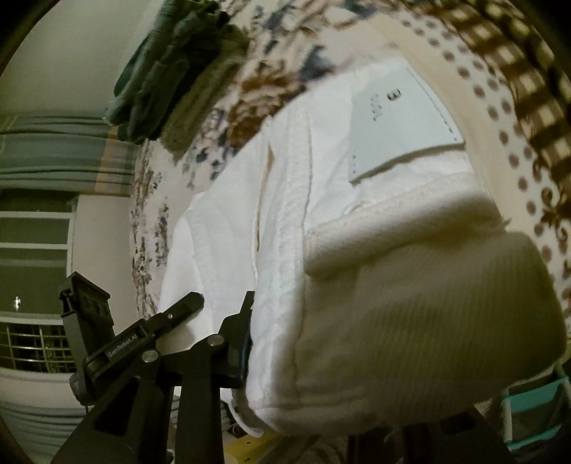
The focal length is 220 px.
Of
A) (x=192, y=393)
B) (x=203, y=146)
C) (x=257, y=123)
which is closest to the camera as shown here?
(x=192, y=393)

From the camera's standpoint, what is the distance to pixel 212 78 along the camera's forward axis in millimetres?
374

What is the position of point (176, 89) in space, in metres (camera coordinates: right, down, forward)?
(-0.264, -0.371, 0.387)

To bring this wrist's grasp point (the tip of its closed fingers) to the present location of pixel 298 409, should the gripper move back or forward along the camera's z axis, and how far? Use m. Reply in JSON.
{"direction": "back", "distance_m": 0.073}

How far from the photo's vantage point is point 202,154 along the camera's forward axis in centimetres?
44.2

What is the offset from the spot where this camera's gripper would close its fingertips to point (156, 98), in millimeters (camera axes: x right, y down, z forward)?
(-323, -396, 262)

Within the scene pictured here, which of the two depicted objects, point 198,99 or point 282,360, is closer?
point 282,360

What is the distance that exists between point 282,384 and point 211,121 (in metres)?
0.513

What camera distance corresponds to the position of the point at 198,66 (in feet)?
1.143

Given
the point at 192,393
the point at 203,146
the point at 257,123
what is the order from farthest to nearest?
the point at 203,146 → the point at 257,123 → the point at 192,393

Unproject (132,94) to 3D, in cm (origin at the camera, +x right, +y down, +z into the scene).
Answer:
(-39.8, -38.6, 36.8)

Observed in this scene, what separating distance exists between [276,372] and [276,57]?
0.430 metres

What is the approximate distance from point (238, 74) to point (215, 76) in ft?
0.198

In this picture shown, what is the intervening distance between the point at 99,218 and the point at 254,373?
1.911m

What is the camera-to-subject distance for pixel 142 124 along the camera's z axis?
1.456 feet

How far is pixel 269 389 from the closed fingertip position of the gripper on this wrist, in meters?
0.071

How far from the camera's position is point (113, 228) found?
1355 mm

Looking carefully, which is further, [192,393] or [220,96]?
[220,96]

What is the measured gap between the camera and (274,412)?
56 mm

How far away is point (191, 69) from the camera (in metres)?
0.350

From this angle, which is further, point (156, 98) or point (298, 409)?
point (156, 98)

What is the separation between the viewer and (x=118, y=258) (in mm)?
1320

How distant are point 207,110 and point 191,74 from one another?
10.7 centimetres

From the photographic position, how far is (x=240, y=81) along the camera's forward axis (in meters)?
0.350

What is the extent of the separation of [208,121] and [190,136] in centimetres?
8.9

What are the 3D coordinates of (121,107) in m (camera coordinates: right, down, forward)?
(-0.444, -0.366, 0.386)
